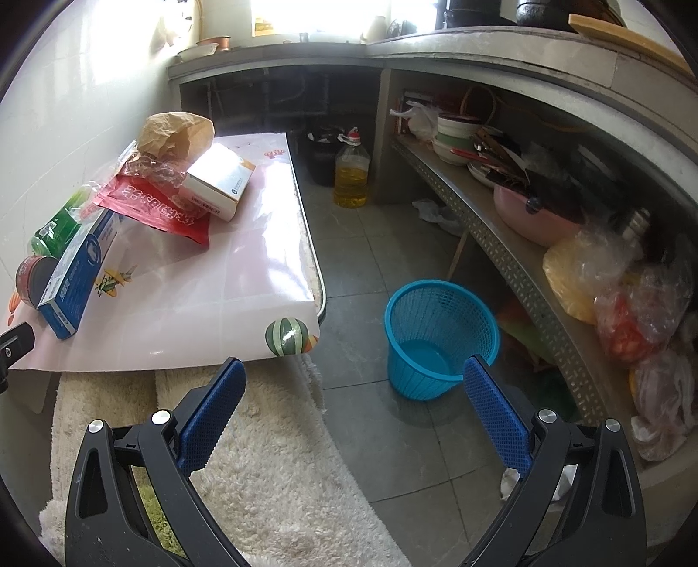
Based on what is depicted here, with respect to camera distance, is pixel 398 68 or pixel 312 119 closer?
pixel 398 68

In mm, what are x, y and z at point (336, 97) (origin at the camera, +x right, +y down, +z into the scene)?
(-115, -1062, 1226)

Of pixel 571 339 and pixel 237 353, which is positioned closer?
pixel 237 353

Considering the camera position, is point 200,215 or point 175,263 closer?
point 175,263

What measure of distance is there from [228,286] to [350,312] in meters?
0.591

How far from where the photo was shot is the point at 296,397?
202 mm

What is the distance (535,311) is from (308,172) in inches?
55.53

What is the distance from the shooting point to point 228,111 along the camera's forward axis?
1.268 metres

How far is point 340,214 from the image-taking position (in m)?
1.158

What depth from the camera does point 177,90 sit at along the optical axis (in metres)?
0.791

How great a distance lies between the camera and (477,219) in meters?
0.555

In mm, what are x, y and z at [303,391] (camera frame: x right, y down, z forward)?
(-46, 88, 214)

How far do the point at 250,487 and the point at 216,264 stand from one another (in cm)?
19.0

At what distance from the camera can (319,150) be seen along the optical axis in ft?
3.891

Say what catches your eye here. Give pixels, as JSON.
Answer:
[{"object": "toothpaste box", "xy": [79, 271]}, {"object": "blue plastic mesh basket", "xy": [441, 338]}, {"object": "red can", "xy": [33, 279]}]

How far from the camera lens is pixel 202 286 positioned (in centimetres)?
20.4

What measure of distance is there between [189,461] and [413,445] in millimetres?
592

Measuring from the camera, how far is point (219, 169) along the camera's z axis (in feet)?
0.863
